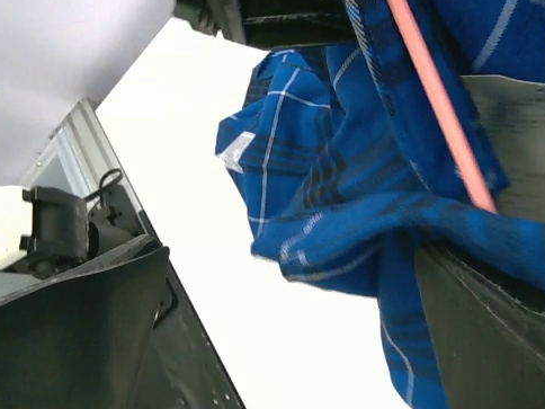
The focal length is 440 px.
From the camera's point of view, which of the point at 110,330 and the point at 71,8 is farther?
the point at 71,8

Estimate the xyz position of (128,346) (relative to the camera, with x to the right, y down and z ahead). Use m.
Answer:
(-0.038, 0.038, 0.121)

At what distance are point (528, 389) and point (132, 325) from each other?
96 mm

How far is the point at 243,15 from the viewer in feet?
0.455

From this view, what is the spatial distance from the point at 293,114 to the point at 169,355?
0.282m

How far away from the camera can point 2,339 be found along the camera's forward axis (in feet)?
0.231

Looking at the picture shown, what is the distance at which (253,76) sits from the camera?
499mm

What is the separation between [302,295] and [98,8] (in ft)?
1.604

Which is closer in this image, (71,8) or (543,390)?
(543,390)

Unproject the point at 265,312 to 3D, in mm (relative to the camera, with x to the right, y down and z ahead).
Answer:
(-7, 103, 424)

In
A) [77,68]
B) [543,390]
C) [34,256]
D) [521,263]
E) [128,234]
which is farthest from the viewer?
[77,68]

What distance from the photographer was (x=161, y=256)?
0.149 metres

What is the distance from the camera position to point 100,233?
1.601 ft

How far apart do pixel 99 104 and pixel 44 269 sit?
1.153ft

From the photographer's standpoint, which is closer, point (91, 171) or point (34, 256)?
point (34, 256)

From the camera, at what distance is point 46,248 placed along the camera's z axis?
1.355 feet

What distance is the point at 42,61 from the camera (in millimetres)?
624

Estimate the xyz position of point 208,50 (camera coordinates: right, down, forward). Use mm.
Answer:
(-80, -192, 550)

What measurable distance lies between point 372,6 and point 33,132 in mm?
716

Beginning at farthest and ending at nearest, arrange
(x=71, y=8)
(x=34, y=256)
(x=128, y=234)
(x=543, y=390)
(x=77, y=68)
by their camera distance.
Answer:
1. (x=77, y=68)
2. (x=71, y=8)
3. (x=128, y=234)
4. (x=34, y=256)
5. (x=543, y=390)

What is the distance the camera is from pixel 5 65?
1.977ft

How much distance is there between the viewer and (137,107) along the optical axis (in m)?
0.605

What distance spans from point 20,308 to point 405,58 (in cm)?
10.4
